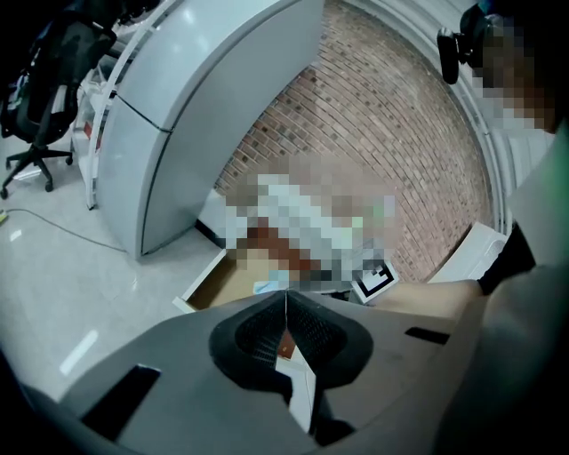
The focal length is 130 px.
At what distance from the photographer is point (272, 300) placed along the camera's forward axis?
0.296 feet

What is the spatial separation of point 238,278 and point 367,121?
1.165m

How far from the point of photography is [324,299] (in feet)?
0.306

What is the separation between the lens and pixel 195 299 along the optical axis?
29.7cm

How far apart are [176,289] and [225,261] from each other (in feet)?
1.812

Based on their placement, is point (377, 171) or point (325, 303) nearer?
point (325, 303)

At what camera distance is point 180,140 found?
1.229 feet

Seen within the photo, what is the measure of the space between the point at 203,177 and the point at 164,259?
574mm

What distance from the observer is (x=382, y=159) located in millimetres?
765

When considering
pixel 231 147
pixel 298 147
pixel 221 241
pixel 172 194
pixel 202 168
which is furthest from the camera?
pixel 221 241

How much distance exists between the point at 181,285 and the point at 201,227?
0.504 metres

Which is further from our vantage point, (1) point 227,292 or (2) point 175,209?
(2) point 175,209

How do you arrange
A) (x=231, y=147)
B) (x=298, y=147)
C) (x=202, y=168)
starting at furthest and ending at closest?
(x=298, y=147), (x=231, y=147), (x=202, y=168)

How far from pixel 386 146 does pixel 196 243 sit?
1562mm

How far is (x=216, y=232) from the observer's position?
40.24 inches

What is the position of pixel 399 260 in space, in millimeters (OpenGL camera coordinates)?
(1083, -330, -1018)

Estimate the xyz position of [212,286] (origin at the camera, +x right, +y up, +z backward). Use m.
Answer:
(-0.208, -0.178, -0.345)

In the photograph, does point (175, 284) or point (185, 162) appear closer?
point (185, 162)

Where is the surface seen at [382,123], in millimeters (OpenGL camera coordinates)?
(682, 716, -672)

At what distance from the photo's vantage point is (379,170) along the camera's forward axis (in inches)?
31.26

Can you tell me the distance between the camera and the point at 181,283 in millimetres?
659

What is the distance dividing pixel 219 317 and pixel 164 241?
1002 mm

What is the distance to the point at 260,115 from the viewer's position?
0.748 metres
